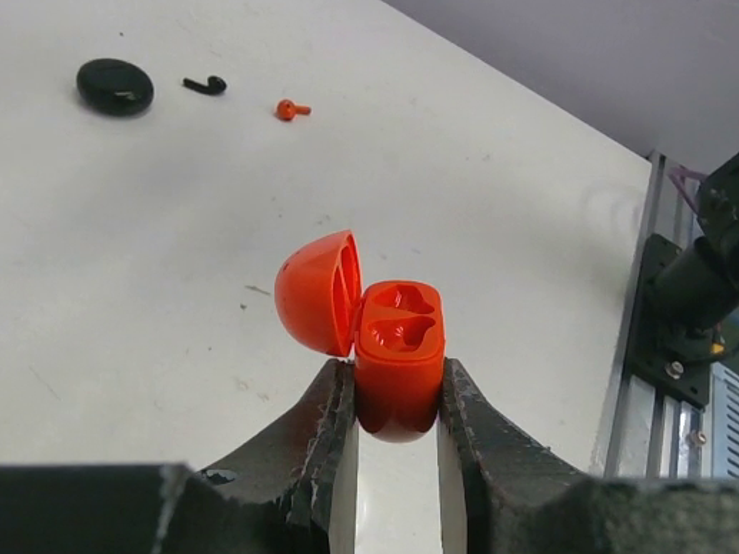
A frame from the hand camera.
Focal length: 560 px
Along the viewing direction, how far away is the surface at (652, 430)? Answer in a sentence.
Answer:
The depth is 37.7 cm.
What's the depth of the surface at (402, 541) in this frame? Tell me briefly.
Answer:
26.9 cm.
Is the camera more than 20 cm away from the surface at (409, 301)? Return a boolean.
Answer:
False
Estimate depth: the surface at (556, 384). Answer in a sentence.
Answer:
The surface at (556, 384) sits about 37.3 cm away.
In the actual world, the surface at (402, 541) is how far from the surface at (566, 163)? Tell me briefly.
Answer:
roughly 45.1 cm
